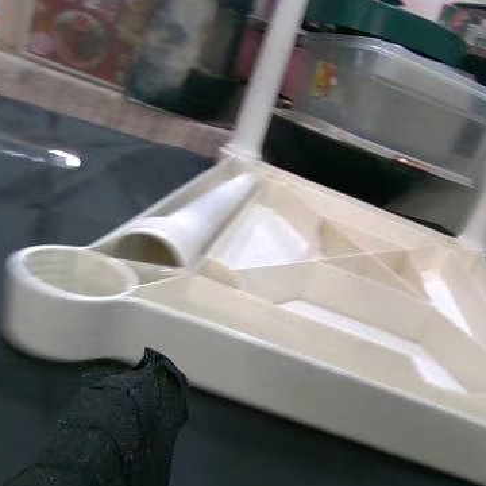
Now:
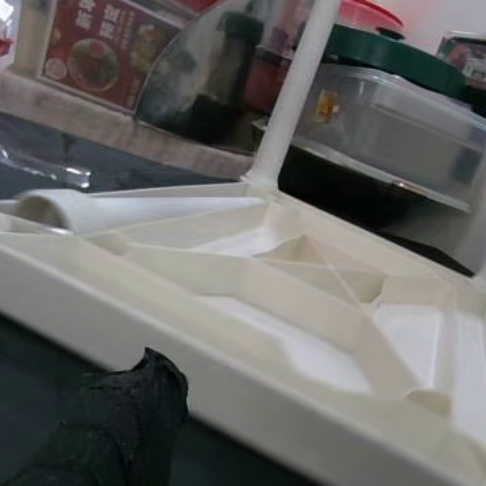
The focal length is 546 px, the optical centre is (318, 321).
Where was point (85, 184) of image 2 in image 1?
[72, 167]
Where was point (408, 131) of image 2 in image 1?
[409, 104]
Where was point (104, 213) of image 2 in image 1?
moved
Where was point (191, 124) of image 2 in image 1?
[183, 100]
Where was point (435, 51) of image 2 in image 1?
[436, 18]
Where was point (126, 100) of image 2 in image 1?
[115, 76]
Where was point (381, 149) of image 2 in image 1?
[381, 123]
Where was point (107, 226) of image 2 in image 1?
moved
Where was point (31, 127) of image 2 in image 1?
[15, 106]
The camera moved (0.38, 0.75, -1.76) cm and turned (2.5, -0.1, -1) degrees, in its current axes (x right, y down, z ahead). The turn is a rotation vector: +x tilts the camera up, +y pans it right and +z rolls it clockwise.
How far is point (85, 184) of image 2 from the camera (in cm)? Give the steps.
Match in image 1: (72, 167)
Lens distortion: small
With the camera's turn undone = (72, 167) rotated by (-2.5, 0.1, 1) degrees = (78, 188)
Disparity in x = 78 - 85 = -7 px, too small to triangulate
Estimated depth: about 42.9 cm
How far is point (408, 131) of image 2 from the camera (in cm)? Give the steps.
Match in image 1: (409, 104)
Lens distortion: small
With the camera's turn undone = (409, 104) rotated by (-2.5, 0.1, 1) degrees = (412, 133)
Disparity in x = 412 - 408 = 4 px, too small to triangulate
Estimated depth: about 74.5 cm
